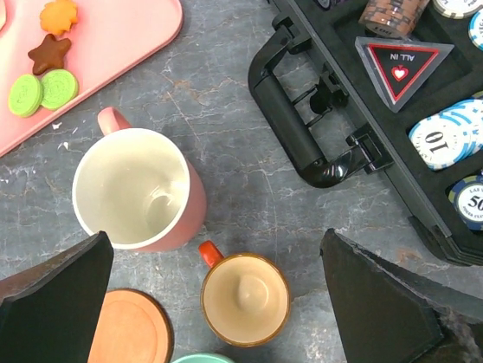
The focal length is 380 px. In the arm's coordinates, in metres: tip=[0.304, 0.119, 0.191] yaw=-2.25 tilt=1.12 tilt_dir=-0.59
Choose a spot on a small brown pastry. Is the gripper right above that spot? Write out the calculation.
Small brown pastry: pixel (47, 55)
Going straight down, the gripper lands at: (247, 261)
Error right in the image ≈ -0.209 m
Error up in the image ≈ 0.214 m
Image right, in the arm's axes = (cos(yaw), sin(yaw)) = (cos(-2.25), sin(-2.25)) = (-0.628, -0.778)
Image up, in the arm's axes = (-sin(yaw), cos(yaw)) = (0.778, -0.628)
Move = error right × image right + error up × image up = -0.209 × (-0.628, -0.778) + 0.214 × (0.778, -0.628) = (0.298, 0.028) m
Goal = tip + move = (0.304, 0.119) + (0.298, 0.028) = (0.602, 0.147) m
Length of the move = √(0.298² + 0.028²) = 0.299 m
Lined up (within 0.02 m)? 0.299 ≥ 0.02, so no
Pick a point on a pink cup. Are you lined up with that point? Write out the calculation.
Pink cup: pixel (138, 195)
Going straight down, the gripper lands at: (247, 261)
Error right in the image ≈ -0.098 m
Error up in the image ≈ 0.060 m
Image right, in the arm's axes = (cos(yaw), sin(yaw)) = (cos(-2.25), sin(-2.25)) = (-0.628, -0.778)
Image up, in the arm's axes = (-sin(yaw), cos(yaw)) = (0.778, -0.628)
Move = error right × image right + error up × image up = -0.098 × (-0.628, -0.778) + 0.060 × (0.778, -0.628) = (0.108, 0.039) m
Goal = tip + move = (0.304, 0.119) + (0.108, 0.039) = (0.412, 0.158) m
Length of the move = √(0.108² + 0.039²) = 0.115 m
Lined up (within 0.02 m)? 0.115 ≥ 0.02, so no
